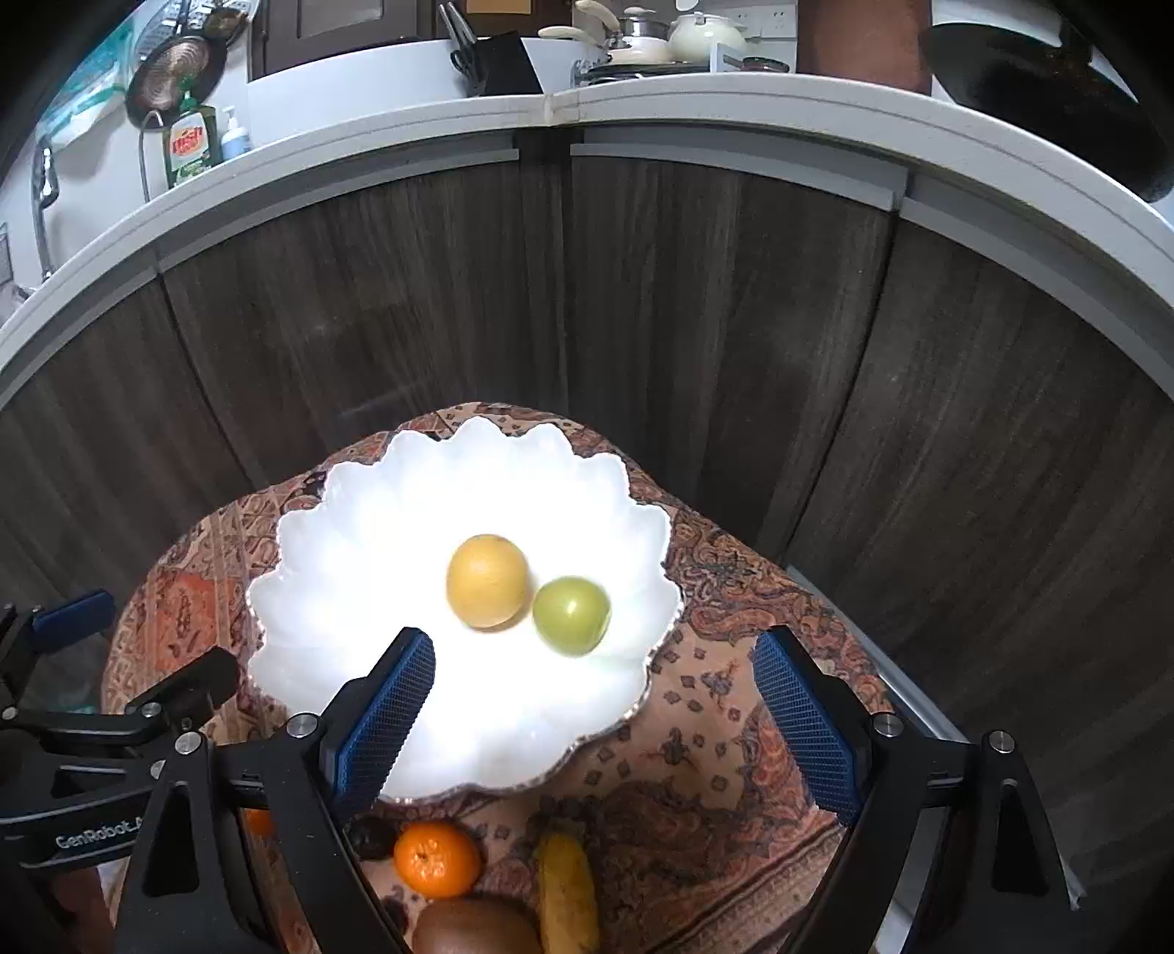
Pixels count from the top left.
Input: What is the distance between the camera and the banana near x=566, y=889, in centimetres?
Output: 16.5 cm.
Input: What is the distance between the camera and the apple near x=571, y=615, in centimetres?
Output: 25.2 cm.
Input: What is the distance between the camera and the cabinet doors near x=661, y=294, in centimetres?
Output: 37.5 cm.
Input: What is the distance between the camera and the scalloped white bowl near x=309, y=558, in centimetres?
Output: 28.8 cm.
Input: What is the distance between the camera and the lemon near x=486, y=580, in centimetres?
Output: 25.7 cm.
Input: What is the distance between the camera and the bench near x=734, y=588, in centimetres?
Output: 31.6 cm.
